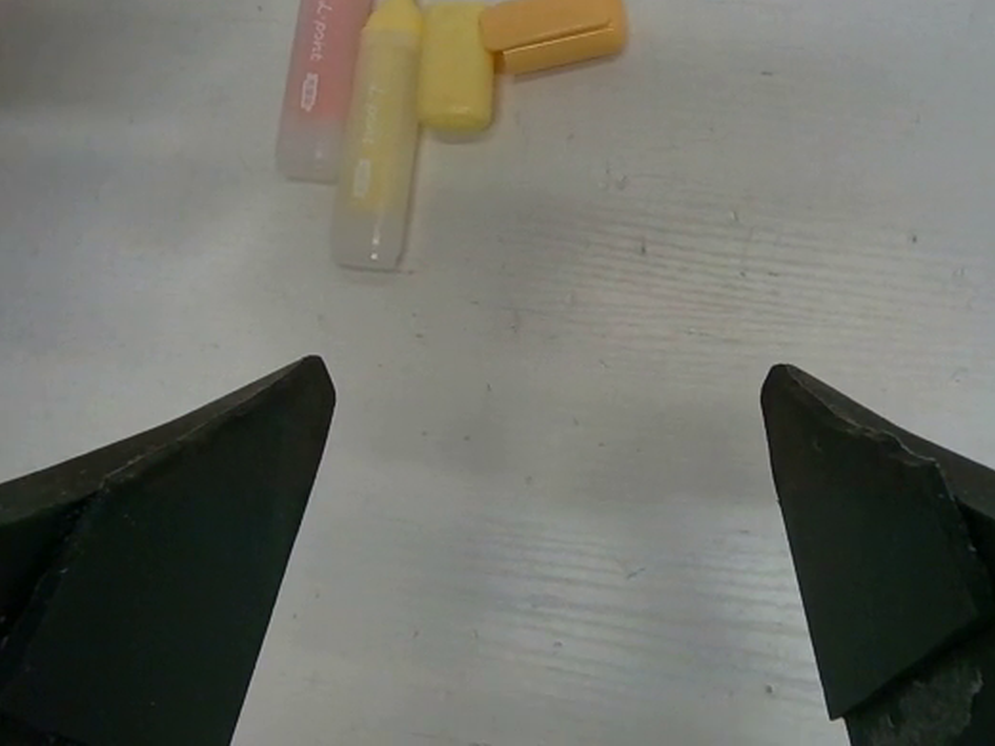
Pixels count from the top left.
the yellow-orange cap at <578, 21> camera range (cm) ... 23.2
lateral move to align with the yellow-orange cap at <578, 21> (cm) ... 0.6 right
